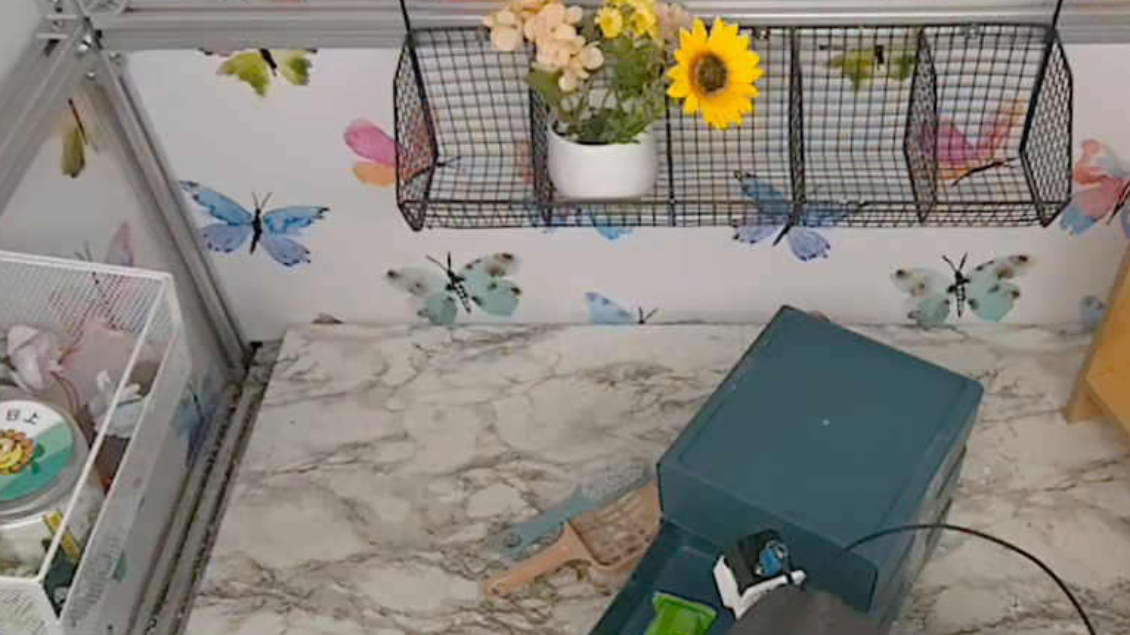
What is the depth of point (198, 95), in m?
1.024
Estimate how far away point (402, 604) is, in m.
1.028
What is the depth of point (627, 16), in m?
0.826
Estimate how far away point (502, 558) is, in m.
1.048
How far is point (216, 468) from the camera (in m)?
1.177
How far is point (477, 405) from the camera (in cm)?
118.1
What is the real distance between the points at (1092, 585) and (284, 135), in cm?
87.4
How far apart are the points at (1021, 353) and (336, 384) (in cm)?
74.4
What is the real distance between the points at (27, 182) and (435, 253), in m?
0.408
